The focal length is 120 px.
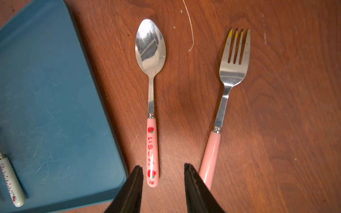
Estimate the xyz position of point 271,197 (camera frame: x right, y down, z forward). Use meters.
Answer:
(0.111, 0.090, 0.124)

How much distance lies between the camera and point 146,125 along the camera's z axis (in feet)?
0.485

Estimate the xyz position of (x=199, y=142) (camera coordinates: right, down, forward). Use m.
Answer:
(0.039, 0.039, 0.135)

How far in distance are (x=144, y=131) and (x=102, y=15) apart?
0.470ft

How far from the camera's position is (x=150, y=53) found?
0.416 ft

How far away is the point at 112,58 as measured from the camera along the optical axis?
0.491 feet

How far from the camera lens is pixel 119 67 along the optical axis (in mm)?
149

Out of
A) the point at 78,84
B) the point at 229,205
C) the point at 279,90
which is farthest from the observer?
the point at 78,84

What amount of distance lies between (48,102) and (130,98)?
0.128 meters

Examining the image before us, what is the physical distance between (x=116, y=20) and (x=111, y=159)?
16.6cm

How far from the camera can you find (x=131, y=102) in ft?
0.490

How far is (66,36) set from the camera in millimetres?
159

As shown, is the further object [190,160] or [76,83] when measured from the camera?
[76,83]

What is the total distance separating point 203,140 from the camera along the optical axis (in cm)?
13.4

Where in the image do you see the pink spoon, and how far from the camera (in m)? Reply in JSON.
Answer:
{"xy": [151, 103], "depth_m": 0.139}

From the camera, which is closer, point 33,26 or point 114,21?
point 114,21

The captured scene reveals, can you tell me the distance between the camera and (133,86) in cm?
14.7

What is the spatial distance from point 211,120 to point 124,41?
0.134m
